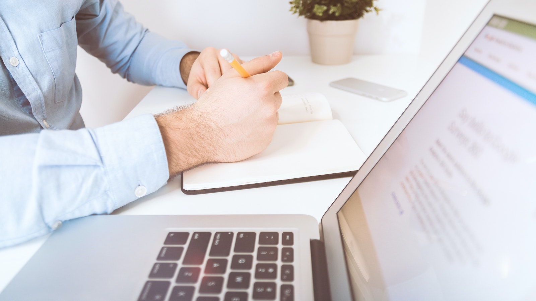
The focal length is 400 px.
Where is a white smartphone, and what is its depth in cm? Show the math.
Pixel: (369, 89)
Edges: (330, 82), (406, 95)
Size in pixels = sqrt((406 - 330)**2 + (95 - 82)**2) = 77 px
Actual size ~ 12.5 cm
Depth = focal length * actual size / size in pixels = 400 * 12.5 / 77 = 64.9 cm
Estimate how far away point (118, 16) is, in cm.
73.5
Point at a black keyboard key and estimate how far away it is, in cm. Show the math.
Pixel: (197, 248)
Edges: (189, 264), (205, 232)
Size in pixels = sqrt((205 - 189)**2 + (264 - 232)**2) = 36 px
Actual size ~ 2.7 cm
Depth = focal length * actual size / size in pixels = 400 * 2.7 / 36 = 30.0 cm
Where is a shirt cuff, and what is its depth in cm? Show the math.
Pixel: (133, 158)
Edges: (132, 118), (133, 200)
Size in pixels = sqrt((133 - 132)**2 + (200 - 118)**2) = 82 px
Actual size ~ 7.8 cm
Depth = focal length * actual size / size in pixels = 400 * 7.8 / 82 = 38.0 cm
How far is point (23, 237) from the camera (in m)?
0.338
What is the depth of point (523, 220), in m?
0.195
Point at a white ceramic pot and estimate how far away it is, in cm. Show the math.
Pixel: (332, 40)
Edges: (309, 44), (355, 37)
Size in pixels = sqrt((355 - 309)**2 + (44 - 37)**2) = 47 px
Actual size ~ 9.1 cm
Depth = focal length * actual size / size in pixels = 400 * 9.1 / 47 = 77.4 cm
